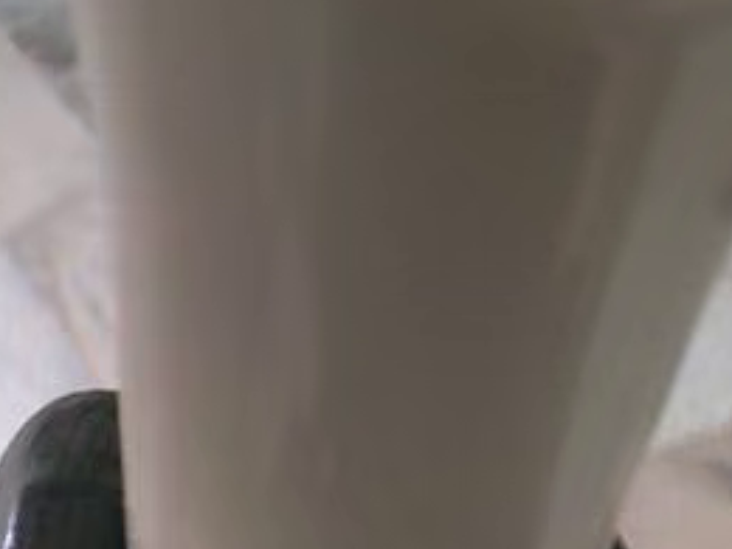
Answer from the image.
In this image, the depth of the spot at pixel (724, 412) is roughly 35 in.
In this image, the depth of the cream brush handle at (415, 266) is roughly 2 in.
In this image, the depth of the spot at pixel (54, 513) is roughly 3 in.
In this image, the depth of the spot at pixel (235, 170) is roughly 2 in.
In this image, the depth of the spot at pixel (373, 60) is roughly 2 in.
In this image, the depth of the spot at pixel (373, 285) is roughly 2 in.
